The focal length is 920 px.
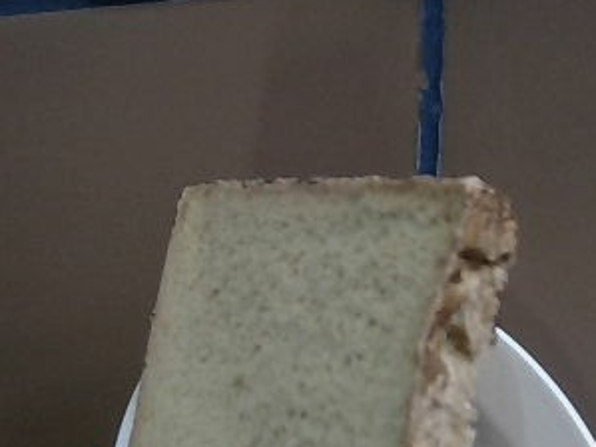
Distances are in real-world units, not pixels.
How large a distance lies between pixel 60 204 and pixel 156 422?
0.880 feet

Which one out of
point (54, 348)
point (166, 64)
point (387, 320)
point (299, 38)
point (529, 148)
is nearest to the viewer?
point (387, 320)

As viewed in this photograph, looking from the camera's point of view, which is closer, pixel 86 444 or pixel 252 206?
pixel 252 206

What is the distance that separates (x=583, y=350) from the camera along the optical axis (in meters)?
0.30

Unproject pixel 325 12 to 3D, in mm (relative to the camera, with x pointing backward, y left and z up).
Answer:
(-356, -11, 82)

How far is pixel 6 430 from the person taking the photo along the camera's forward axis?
43.5cm

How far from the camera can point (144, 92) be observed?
401 millimetres

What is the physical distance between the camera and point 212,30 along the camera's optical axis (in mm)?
383

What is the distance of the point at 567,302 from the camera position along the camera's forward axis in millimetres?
307

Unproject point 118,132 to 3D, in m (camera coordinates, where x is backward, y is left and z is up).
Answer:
(-0.407, 0.079, 0.040)

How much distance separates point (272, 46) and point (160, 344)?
0.22 meters

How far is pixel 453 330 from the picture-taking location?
15.4cm

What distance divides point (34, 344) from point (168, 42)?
0.495ft

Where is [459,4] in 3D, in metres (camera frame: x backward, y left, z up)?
(-0.328, -0.058, 0.079)

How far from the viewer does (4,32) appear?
1.464ft

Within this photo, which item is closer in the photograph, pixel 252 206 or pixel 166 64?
pixel 252 206

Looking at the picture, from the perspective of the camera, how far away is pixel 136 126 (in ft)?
1.32

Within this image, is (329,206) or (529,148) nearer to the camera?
(329,206)

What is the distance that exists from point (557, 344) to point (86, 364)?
0.680 feet

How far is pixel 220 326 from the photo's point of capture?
6.64 inches

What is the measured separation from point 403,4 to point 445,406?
0.22 metres

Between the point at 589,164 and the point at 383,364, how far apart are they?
0.580ft

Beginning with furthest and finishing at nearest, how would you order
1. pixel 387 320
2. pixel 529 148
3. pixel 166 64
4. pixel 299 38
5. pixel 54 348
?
pixel 54 348, pixel 166 64, pixel 299 38, pixel 529 148, pixel 387 320
